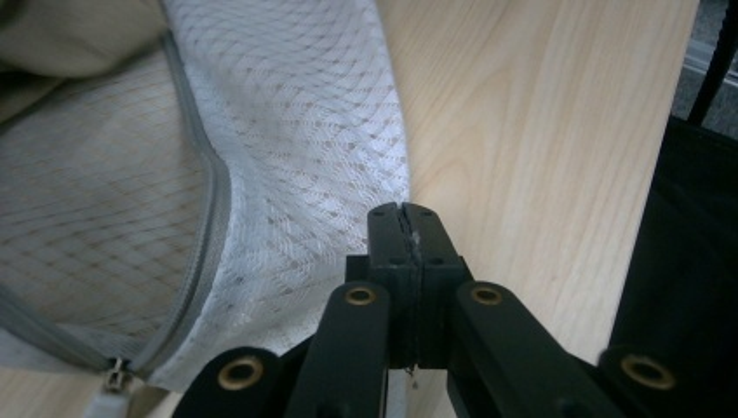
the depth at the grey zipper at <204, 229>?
About 4.2 in from the camera.
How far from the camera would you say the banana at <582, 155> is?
No banana in view, so I can't say.
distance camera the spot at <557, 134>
About 5.4 in from the camera.
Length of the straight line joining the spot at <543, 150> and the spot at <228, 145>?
About 4.4 in.
